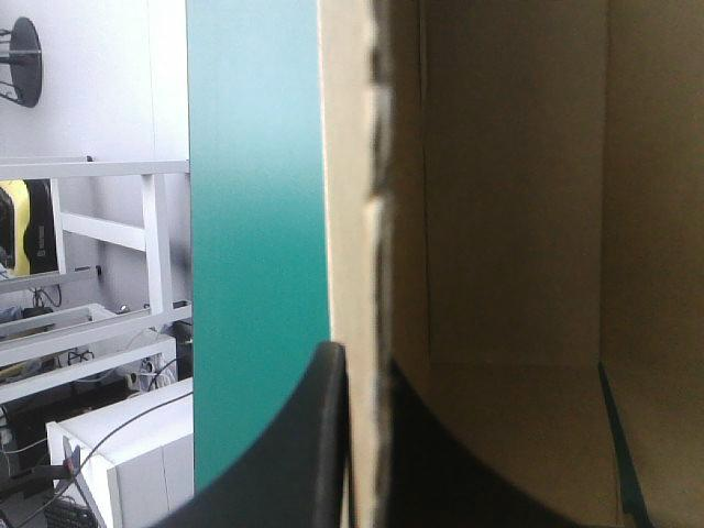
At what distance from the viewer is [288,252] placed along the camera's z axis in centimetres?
50.0

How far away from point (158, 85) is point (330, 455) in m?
2.356

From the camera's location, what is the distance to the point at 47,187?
3.000 meters

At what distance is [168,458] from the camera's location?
1558 millimetres

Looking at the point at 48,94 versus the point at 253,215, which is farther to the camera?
the point at 48,94

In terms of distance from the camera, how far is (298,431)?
8.0 cm

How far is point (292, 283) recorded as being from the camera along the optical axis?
0.499 metres

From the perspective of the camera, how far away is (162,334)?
2.166 metres

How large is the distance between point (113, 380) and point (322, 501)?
2.366m

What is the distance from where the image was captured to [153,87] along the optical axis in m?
2.238

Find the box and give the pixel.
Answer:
(518,220)

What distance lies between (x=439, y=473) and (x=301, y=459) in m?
0.018

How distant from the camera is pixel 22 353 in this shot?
1766mm

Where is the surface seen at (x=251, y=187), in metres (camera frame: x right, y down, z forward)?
(-0.096, -0.048, 0.533)

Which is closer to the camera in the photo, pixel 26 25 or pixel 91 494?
pixel 91 494

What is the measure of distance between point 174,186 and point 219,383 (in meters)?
1.727

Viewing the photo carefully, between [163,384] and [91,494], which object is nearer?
[91,494]

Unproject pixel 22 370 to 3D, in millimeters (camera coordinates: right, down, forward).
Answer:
(-1270, 521, 2139)
